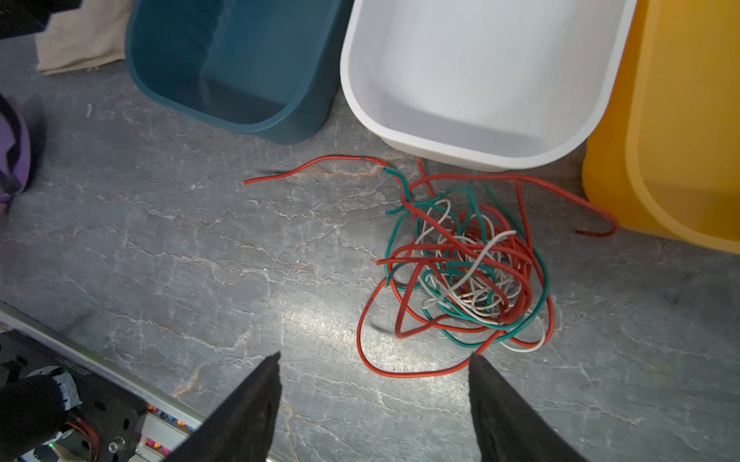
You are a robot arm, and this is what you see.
the blue tub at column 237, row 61 left-right offset from the fingertips (m) = left by 0.13
the yellow bin at column 661, row 167 left-right offset from the fingertips (m) = right by 0.22
the white bin at column 479, row 84 left-right offset from the fingertips (m) = right by 0.09
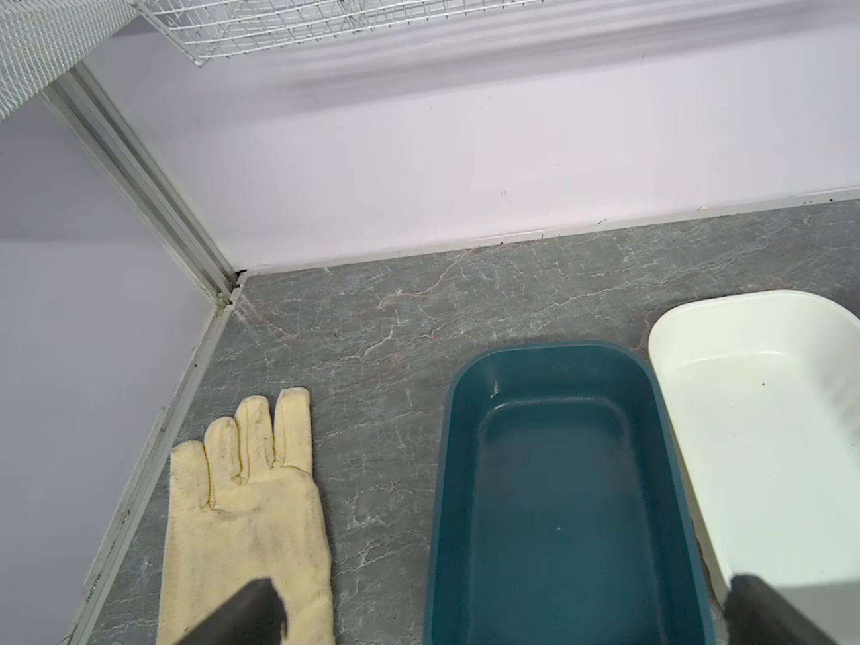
the glove left-right offset from the fingertips (m) = left by 0.21
the white tub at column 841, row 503 left-right offset from the fingertips (m) = right by 0.26
